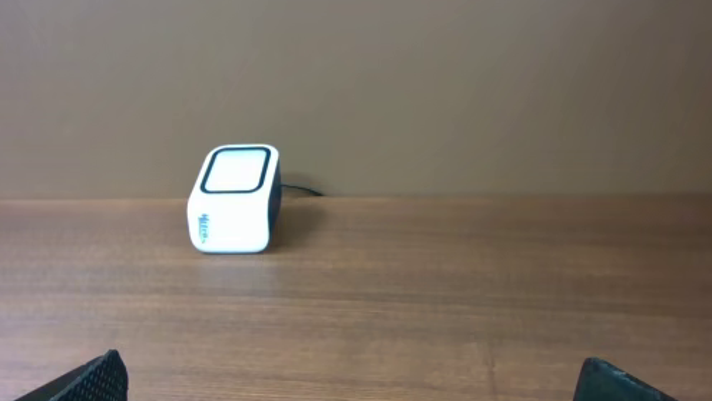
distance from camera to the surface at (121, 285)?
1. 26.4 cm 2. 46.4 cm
2
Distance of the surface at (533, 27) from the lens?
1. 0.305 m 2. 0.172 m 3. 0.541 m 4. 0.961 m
3
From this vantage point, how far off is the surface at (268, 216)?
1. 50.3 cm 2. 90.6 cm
1
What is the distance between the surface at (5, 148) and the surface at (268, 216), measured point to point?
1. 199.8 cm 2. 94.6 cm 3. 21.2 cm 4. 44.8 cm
4
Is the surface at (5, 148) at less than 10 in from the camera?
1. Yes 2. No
2
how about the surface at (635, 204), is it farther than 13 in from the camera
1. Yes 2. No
1
